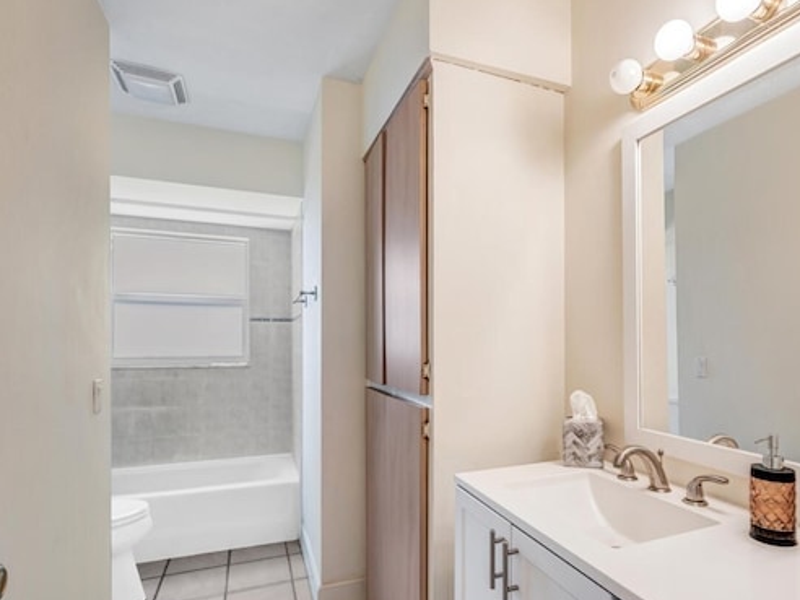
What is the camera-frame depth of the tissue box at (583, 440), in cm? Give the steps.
Edge pixels: (583, 419), (583, 467)
Actual size across the view ≈ 15.2 cm
Apparent size = 467 - 419 = 48 px
Focal length ≈ 440 px
Depth = focal length × actual size / apparent size = 440 × 15.2 / 48 = 139.3 cm
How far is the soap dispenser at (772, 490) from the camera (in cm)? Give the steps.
Edge pixels: (773, 434), (772, 545)
Actual size across the view ≈ 21.5 cm
Apparent size = √((773 - 772)² + (545 - 434)²) = 111 px
Depth = focal length × actual size / apparent size = 440 × 21.5 / 111 = 85.2 cm
